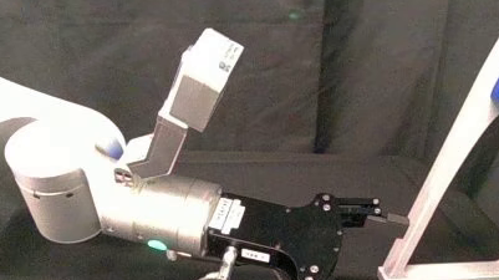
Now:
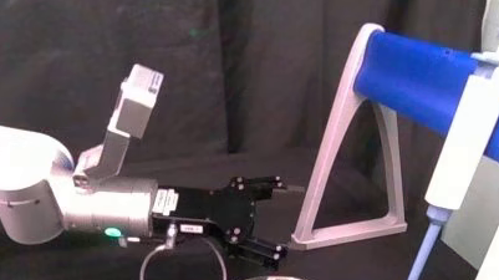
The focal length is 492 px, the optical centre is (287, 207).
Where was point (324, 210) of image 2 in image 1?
[424, 243]
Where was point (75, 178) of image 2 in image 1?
[116, 172]
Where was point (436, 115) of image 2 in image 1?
out of view
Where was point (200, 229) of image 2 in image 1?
[267, 258]
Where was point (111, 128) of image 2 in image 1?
[164, 114]
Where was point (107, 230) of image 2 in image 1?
[150, 242]
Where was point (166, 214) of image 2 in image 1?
[225, 232]
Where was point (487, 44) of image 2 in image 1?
out of view
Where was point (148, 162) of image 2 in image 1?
[221, 152]
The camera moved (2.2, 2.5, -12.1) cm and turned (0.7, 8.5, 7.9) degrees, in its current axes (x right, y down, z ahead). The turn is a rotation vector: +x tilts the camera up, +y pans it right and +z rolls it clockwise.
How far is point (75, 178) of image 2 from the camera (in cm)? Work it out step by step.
Same point in image 1: (116, 172)
Lens distortion: small
Without the rotation = (116, 172) rotated by (-0.7, -8.5, -7.9) degrees = (26, 207)
Disparity in x = 26 - 75 = -49 px
Pixels from centre = 26 - 287 = -261 px
Depth = (focal length * move right - pixels from centre * move ahead) / disparity = (492 * 2.2 - (-261) * (-12.1)) / (-49) = (1082.4 - 3158.1) / (-49) = -2075.7 / (-49) = 42.4 cm
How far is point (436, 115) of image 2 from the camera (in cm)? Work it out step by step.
Same point in image 1: out of view, so can't triangulate
Depth ~ 43.7 cm
